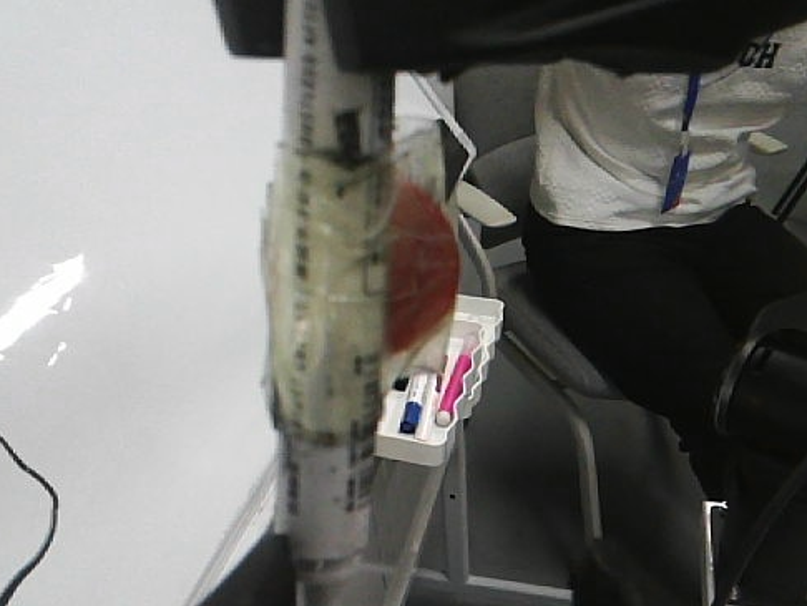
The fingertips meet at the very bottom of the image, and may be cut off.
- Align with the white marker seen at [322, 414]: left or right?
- left
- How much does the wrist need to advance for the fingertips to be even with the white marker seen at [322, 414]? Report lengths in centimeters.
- approximately 0.8 centimeters
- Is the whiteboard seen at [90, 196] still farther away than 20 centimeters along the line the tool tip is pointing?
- yes
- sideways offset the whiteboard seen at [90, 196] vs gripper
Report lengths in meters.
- 0.183 meters to the left
